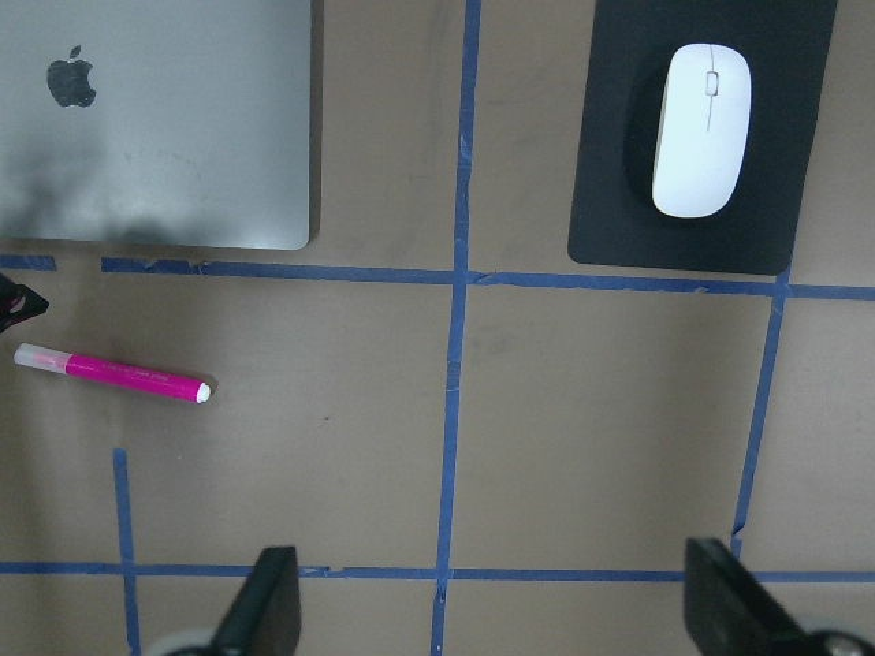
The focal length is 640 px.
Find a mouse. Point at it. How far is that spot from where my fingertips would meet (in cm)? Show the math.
Where the fingertips would meet: pixel (487, 558), depth: about 16.0 cm
Mouse: pixel (706, 96), depth: about 40.8 cm
Forward = object depth - fingertip depth = 40.8 - 16.0 = 24.8 cm
Right of the fingertips: about 16.0 cm
Down from the fingertips: about -20.8 cm
Total distance = sqrt(forward^2 + right^2 + down^2) = sqrt(24.8^2 + 16.0^2 + (-20.8)^2) = 36.1 cm
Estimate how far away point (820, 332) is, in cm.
47.2
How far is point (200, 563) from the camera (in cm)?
49.0
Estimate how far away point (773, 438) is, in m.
0.491
